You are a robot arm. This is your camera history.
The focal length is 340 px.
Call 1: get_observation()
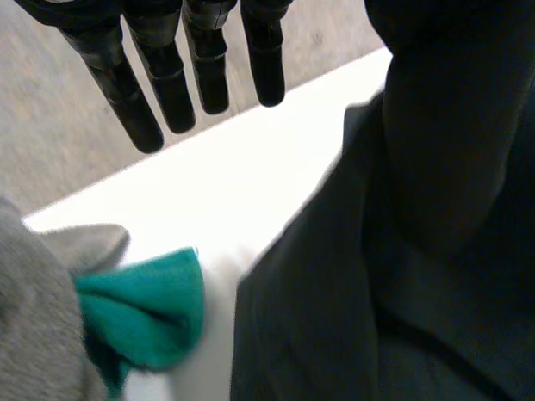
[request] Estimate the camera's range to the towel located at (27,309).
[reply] ~15.0 cm
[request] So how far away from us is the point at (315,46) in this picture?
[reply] ~67.9 cm
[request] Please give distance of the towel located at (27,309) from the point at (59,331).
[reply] ~1.7 cm
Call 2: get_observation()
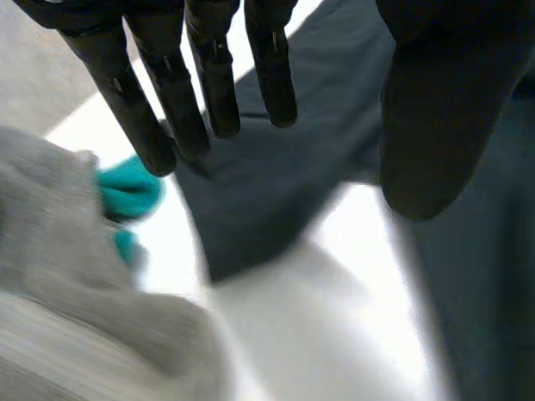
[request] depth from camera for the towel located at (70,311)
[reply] ~21.8 cm
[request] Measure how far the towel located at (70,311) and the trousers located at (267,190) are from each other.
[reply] ~17.0 cm
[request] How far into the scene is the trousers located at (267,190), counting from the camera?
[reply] ~29.4 cm
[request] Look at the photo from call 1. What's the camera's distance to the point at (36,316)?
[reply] ~15.0 cm
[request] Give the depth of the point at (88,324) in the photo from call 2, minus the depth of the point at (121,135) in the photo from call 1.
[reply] -35.8 cm
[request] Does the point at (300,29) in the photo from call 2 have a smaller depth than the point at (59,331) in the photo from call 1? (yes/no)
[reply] No
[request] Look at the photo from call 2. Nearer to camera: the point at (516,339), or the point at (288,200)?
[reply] The point at (516,339)
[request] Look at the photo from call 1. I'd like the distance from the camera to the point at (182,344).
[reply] ~22.1 cm
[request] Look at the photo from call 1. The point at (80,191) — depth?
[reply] ~57.2 cm
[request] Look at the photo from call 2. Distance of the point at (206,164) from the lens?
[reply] ~35.0 cm
